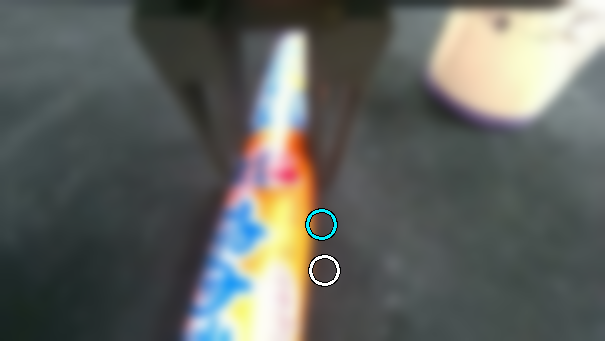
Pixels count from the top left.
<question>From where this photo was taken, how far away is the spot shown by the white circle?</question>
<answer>The distance from the camera to the spot shown by the white circle comes out to 0.099 m.</answer>
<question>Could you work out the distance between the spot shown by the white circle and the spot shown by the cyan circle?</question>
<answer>The segment joining the spot shown by the white circle and the spot shown by the cyan circle has a length of 0.017 m.</answer>
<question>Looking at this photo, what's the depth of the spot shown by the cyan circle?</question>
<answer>Looking through the camera, the spot shown by the cyan circle is about 0.109 m away.</answer>
